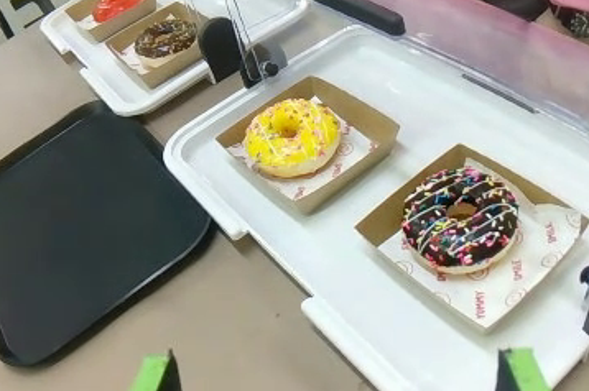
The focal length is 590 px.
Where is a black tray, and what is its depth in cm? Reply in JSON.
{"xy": [78, 219], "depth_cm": 61.0}
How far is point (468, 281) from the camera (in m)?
0.44
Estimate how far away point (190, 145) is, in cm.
61.8
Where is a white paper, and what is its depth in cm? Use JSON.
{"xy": [487, 293], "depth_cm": 43.2}
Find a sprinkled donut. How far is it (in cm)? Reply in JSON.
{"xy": [463, 214], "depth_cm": 44.5}
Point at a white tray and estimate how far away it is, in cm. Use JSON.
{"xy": [422, 357], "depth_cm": 40.1}
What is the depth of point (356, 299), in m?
0.45
